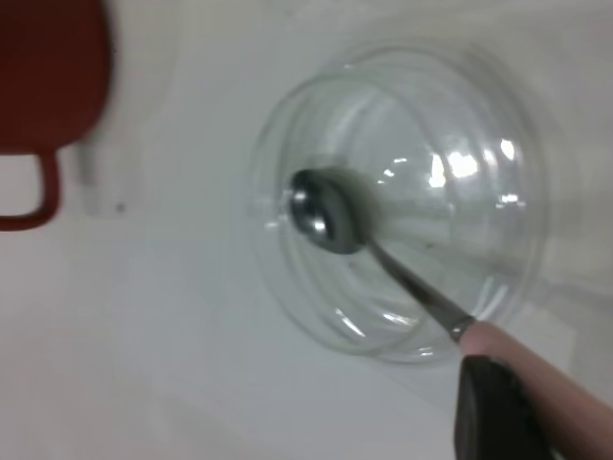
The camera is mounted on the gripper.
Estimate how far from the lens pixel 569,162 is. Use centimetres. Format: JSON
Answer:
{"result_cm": 14.5}
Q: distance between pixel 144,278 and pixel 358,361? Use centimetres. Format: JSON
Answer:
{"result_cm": 12.9}
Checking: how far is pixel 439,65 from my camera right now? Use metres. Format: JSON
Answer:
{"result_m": 0.166}
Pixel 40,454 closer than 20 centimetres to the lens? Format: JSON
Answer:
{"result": false}
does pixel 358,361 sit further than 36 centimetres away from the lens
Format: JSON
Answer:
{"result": false}
